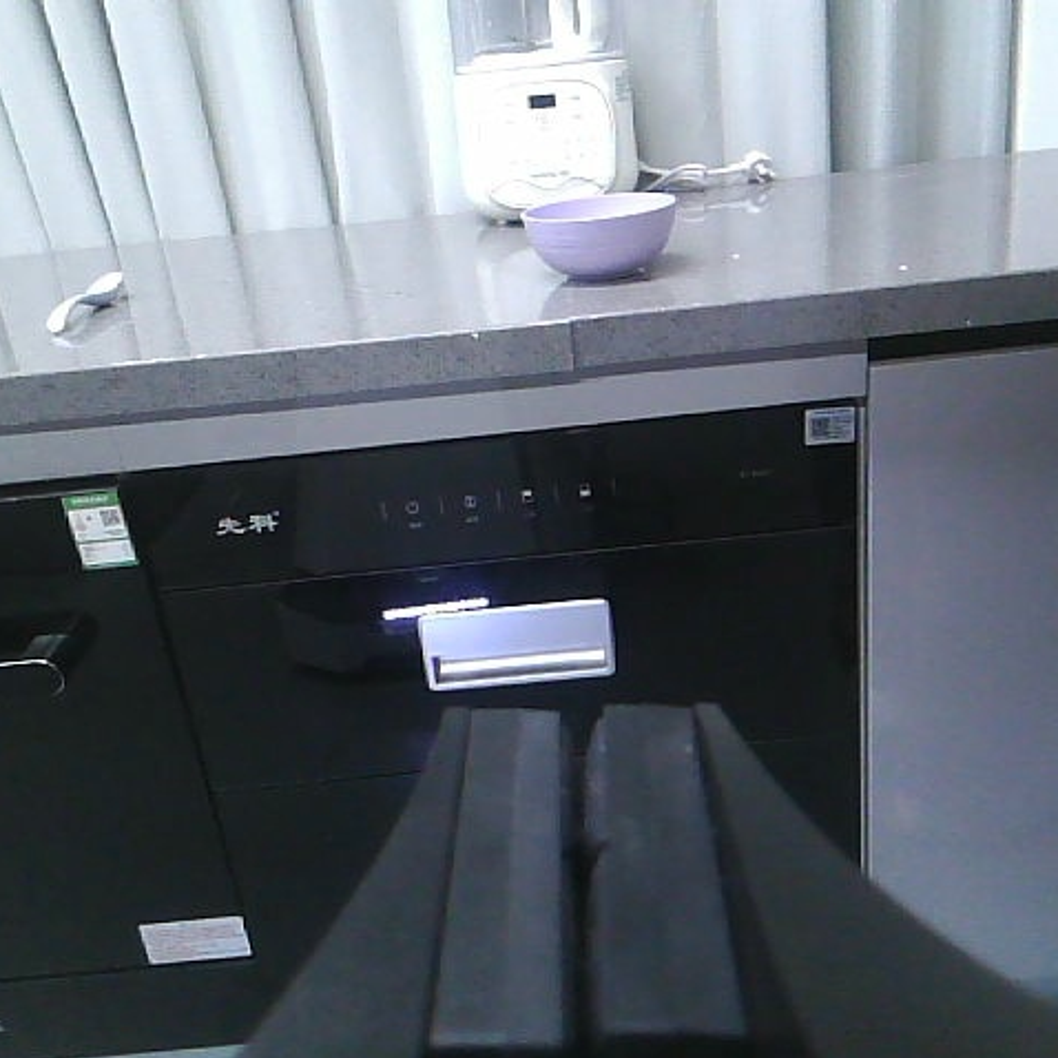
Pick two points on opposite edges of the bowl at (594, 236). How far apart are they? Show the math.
Actual size ~ 11.9 cm
Opposite edges: (527, 236), (669, 236)
Size in pixels = 669 - 527 = 142 px
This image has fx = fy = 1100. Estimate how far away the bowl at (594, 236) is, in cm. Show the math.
Distance from the camera = focal length * actual size / size in pixels = 1100 * 11.9 / 142 = 92.2 cm
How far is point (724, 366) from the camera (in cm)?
85.4
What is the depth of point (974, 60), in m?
1.378
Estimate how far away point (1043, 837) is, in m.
1.032
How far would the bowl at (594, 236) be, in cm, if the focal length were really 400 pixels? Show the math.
Distance from the camera = focal length * actual size / size in pixels = 400 * 11.9 / 142 = 33.5 cm
